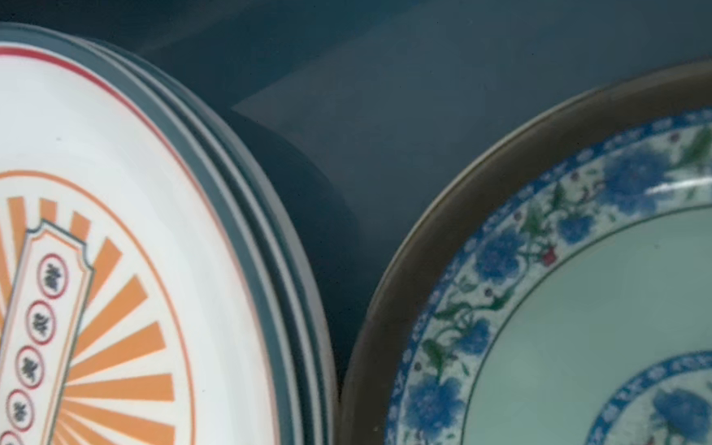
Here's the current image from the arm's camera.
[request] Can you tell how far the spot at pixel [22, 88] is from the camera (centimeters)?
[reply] 15.0 centimeters
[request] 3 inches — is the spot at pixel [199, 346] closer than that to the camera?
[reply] no
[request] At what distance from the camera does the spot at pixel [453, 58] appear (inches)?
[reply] 5.4 inches
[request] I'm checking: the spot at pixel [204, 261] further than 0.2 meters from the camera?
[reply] no
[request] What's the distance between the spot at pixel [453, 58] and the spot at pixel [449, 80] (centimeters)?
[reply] 0.5 centimeters
